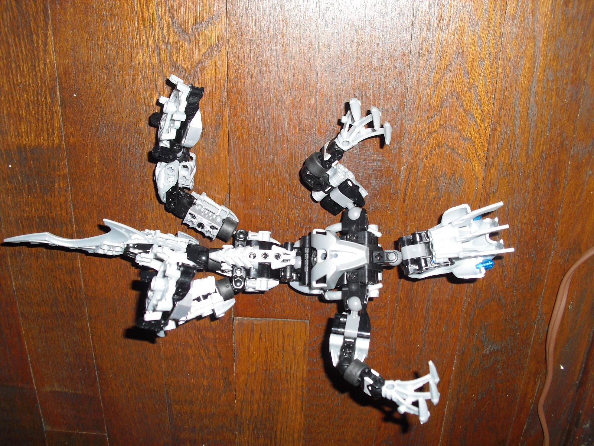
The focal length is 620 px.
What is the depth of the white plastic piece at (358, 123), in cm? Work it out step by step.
Edges: (335, 138), (391, 138)
Physical size ≈ 3.3 cm
Size in the image = 391 - 335 = 56 px
Distance = focal length × physical size / size in the image = 620 × 3.3 / 56 = 36.5 cm
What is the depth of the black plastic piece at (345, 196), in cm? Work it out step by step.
Edges: (328, 211), (359, 187)
Physical size ≈ 2.6 cm
Size in the image = √((359 - 328)² + (211 - 187)²) = 39 px
Distance = focal length × physical size / size in the image = 620 × 2.6 / 39 = 41.3 cm
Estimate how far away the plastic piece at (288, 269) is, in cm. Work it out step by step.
Edges: (288, 242), (286, 282)
Physical size ≈ 2.6 cm
Size in the image = √((288 - 286)² + (282 - 242)²) = 40 px
Distance = focal length × physical size / size in the image = 620 × 2.6 / 40 = 40.3 cm
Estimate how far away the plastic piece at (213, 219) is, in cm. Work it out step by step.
Edges: (191, 194), (238, 220)
Physical size ≈ 3.5 cm
Size in the image = √((238 - 191)² + (220 - 194)²) = 54 px
Distance = focal length × physical size / size in the image = 620 × 3.5 / 54 = 40.2 cm
